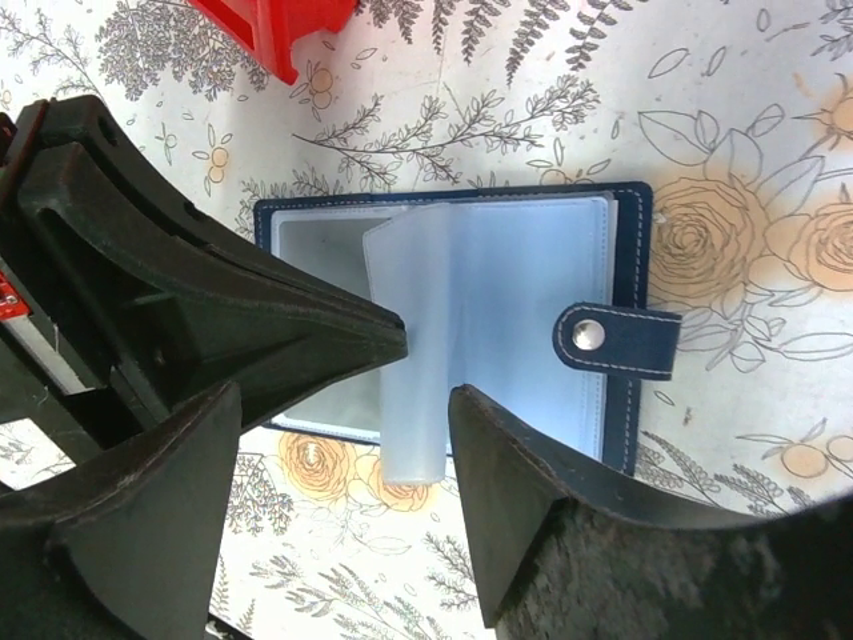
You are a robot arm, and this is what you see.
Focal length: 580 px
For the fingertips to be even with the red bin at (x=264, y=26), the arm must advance 12.4 cm.
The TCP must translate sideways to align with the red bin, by 2.8 cm to the left.
